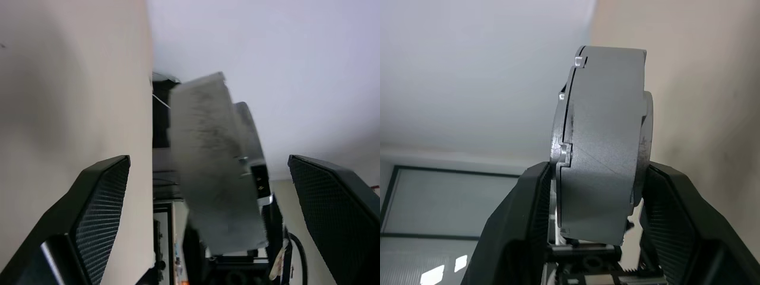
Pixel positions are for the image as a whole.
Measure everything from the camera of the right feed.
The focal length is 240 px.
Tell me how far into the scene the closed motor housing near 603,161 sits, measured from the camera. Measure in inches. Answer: 3.3
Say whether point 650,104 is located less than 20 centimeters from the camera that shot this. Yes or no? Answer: yes
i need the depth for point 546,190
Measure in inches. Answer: 3.3
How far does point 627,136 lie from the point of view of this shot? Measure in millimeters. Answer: 83
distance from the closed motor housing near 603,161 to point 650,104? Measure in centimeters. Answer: 3.0
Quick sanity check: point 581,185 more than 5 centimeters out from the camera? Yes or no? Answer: yes
